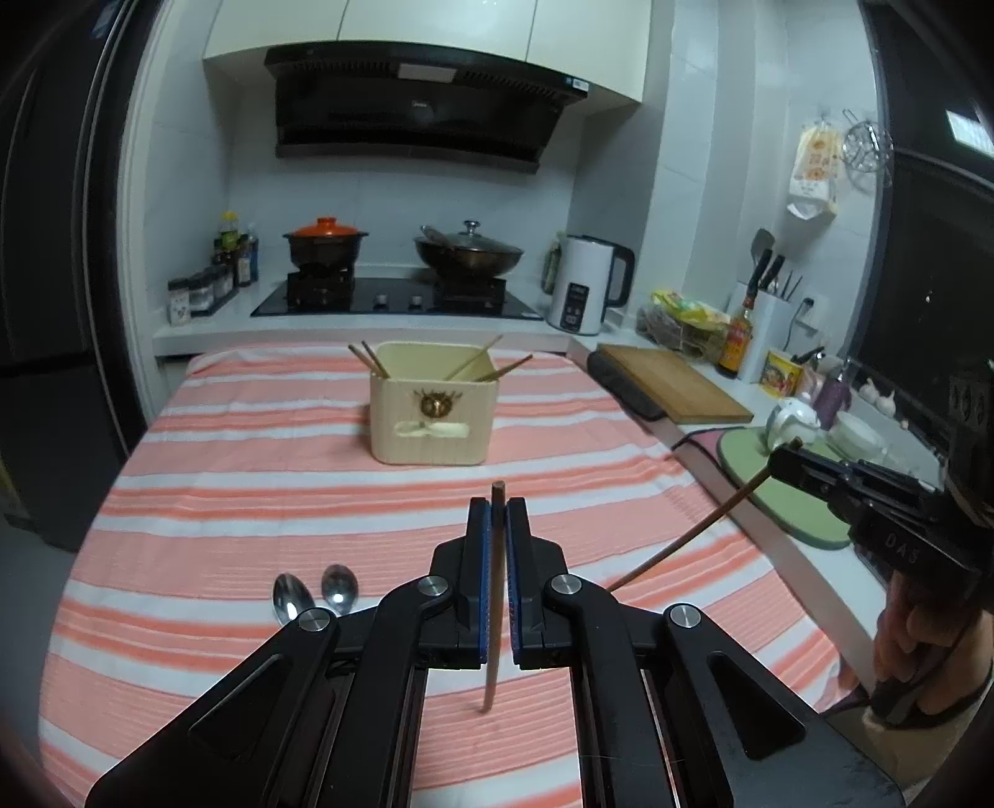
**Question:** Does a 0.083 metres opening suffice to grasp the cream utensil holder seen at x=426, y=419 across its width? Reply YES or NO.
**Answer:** NO

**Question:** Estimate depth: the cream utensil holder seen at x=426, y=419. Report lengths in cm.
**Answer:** I'd estimate 46.6 centimetres.

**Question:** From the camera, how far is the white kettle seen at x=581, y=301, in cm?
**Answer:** The white kettle seen at x=581, y=301 sits about 88.9 centimetres away.

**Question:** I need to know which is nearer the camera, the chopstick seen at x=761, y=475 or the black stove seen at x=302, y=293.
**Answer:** Looks like the chopstick.

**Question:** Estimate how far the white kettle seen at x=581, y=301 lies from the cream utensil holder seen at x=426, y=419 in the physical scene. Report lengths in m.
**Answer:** I'd say 0.585 metres.

